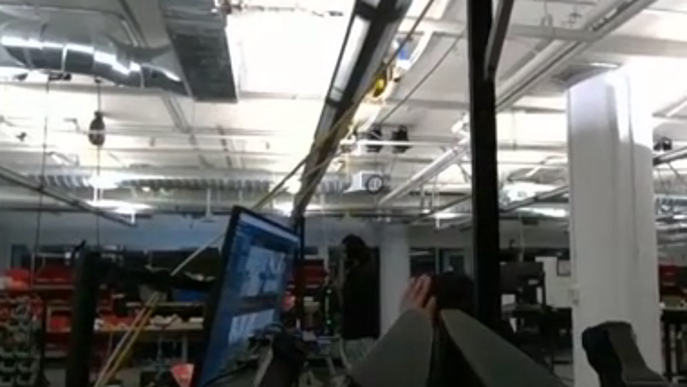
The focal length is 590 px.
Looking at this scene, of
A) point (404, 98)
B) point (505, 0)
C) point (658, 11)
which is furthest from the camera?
point (404, 98)

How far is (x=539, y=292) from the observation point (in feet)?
14.956

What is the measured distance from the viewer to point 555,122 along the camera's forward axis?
16.013 feet

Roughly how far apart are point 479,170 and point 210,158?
186.18 inches

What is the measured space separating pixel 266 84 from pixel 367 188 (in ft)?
4.794

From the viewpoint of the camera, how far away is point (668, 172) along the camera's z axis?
5.067 metres

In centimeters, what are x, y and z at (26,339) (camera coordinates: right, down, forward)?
(-264.0, 122.0, 497.4)

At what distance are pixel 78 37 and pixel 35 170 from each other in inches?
88.82

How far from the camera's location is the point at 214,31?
10.784ft

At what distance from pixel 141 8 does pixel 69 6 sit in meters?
0.427

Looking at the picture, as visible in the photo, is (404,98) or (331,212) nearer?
(404,98)

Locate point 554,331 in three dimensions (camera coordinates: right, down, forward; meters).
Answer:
(1.654, 1.084, 4.441)

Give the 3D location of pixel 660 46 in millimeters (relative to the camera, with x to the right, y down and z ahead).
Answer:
(2043, -949, 3695)

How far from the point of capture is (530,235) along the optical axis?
5084 mm

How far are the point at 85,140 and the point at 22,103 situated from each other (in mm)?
611

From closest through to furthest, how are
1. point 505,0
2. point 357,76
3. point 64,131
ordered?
point 505,0 < point 357,76 < point 64,131

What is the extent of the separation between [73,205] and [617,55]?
456.3 centimetres

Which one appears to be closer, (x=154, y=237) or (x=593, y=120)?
(x=593, y=120)

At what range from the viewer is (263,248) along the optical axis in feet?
5.010

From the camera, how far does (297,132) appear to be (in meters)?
5.307

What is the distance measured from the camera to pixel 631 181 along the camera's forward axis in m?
3.524

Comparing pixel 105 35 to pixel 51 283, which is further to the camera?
pixel 51 283

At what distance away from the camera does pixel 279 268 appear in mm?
1711
